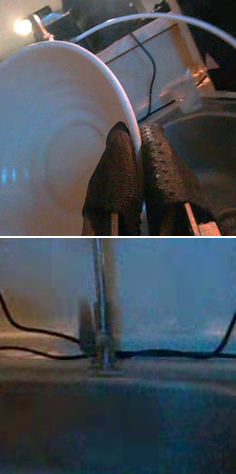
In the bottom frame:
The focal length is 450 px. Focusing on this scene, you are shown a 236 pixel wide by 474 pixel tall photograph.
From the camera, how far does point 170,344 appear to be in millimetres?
641

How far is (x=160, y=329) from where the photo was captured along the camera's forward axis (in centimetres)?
64.5

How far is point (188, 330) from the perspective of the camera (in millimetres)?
633

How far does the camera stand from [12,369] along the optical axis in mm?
639

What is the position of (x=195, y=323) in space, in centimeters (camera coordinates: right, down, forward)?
(10.3, -4.3, 62.8)

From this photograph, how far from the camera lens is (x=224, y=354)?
617 millimetres

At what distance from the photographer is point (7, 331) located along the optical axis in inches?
27.93

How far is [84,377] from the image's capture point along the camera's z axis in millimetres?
590

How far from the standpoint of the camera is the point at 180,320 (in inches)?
24.89

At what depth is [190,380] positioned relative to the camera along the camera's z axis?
550 mm
